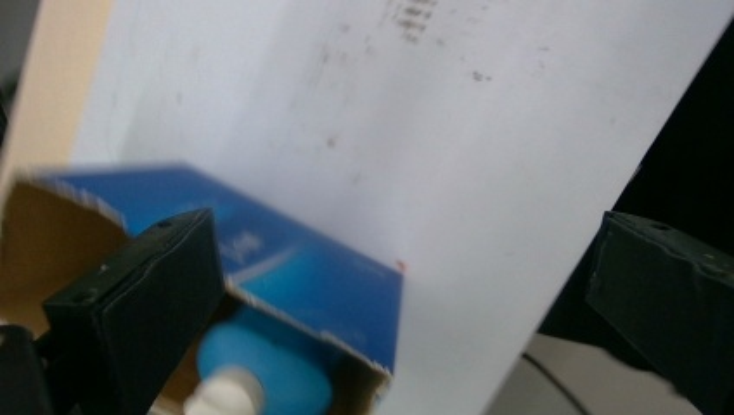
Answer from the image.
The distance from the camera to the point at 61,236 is 10.6 inches.
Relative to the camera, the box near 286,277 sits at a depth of 10.0 inches.
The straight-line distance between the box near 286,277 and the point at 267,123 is 6.7 inches.
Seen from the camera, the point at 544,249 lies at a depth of 13.9 inches.
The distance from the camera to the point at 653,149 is 18.9 inches.
